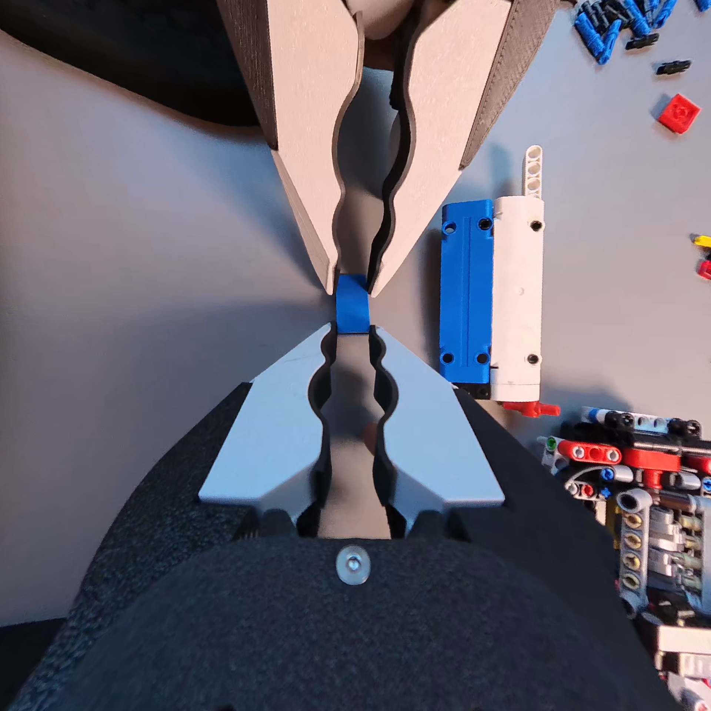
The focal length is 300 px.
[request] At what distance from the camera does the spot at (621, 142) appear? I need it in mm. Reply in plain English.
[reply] Relative to the camera, the spot at (621, 142) sits at a depth of 172mm.
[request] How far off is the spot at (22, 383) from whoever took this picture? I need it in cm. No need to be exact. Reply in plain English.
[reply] Relative to the camera, the spot at (22, 383) sits at a depth of 14cm.
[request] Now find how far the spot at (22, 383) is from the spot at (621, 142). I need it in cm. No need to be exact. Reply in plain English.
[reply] The real-world distance between the spot at (621, 142) and the spot at (22, 383) is approximately 34cm.
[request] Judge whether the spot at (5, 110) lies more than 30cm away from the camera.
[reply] no
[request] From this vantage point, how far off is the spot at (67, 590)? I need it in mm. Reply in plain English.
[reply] In camera coordinates, the spot at (67, 590) has a depth of 139mm.
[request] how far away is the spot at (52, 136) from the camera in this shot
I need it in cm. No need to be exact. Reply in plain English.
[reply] The z-distance from the camera to the spot at (52, 136) is 15cm.
